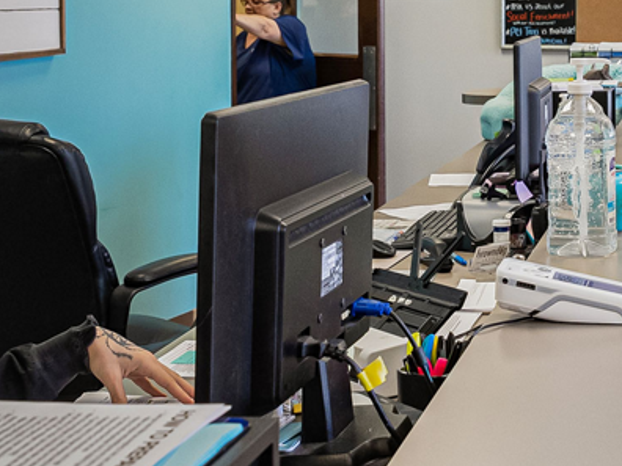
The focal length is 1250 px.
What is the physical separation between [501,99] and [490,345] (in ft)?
7.88

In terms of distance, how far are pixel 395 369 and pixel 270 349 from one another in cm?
77

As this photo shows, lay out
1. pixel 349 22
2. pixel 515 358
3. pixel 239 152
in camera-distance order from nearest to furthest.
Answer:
pixel 239 152, pixel 515 358, pixel 349 22

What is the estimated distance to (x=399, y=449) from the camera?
1.42m

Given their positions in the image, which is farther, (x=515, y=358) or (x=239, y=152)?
(x=515, y=358)

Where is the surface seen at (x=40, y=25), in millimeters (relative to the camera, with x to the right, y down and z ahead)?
(-911, -708, 4294)

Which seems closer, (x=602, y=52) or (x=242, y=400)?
(x=242, y=400)

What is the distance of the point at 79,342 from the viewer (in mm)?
1907

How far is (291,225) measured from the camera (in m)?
1.41

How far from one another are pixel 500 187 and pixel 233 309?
6.64 ft

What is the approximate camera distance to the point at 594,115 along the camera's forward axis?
2.41m

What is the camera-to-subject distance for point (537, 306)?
189 cm

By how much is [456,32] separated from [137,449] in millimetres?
6417

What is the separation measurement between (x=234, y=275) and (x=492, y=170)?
2202 millimetres

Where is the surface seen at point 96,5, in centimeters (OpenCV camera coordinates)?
(-80, -86, 474)

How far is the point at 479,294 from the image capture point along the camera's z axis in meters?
2.42

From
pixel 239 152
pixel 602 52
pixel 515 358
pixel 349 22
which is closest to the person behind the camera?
pixel 239 152

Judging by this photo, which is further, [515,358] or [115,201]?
[115,201]

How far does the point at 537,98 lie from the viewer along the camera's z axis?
10.6ft

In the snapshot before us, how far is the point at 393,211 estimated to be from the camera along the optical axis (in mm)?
3510

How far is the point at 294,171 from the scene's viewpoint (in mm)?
1488

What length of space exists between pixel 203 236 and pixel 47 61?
3.25m

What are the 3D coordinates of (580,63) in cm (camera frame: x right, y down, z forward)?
(99, -62, 445)
